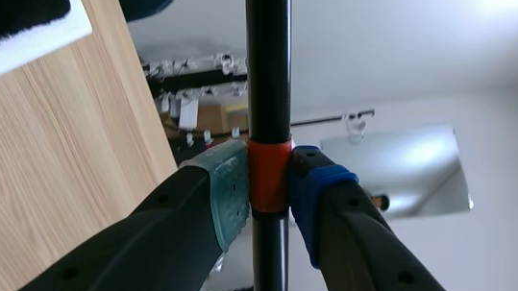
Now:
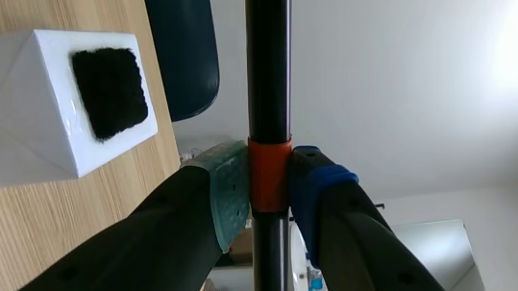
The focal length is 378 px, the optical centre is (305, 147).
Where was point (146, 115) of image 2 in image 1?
[68, 9]
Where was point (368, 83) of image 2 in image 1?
out of view
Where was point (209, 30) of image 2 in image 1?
out of view
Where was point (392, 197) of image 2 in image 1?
[383, 102]
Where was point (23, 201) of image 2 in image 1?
out of view
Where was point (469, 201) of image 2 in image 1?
[460, 106]
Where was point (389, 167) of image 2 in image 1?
[381, 71]
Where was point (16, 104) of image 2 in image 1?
out of view
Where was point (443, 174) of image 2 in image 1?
[436, 79]
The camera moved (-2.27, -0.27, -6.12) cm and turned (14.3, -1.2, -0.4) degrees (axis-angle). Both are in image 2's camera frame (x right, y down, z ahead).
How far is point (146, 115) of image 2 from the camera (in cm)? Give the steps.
Match in image 1: (68, 9)
Lens distortion: small
With the camera's turn undone = (68, 9) rotated by (-14.3, 1.2, 0.4) degrees = (92, 108)
Shift in x = 92 - 146 = -54 px
Pixels from centre = 92 - 305 = -213 px
Depth = (focal length · move right - pixels from centre · move ahead) / shift = (378 · (-2.27) - (-213) · (-6.12)) / (-54) = (-858.06 - 1303.56) / (-54) = -2161.62 / (-54) = 40.0 cm
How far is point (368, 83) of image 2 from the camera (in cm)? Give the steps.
Match in image 1: out of view, so can't triangulate
Depth by eye ≈ 176.2 cm
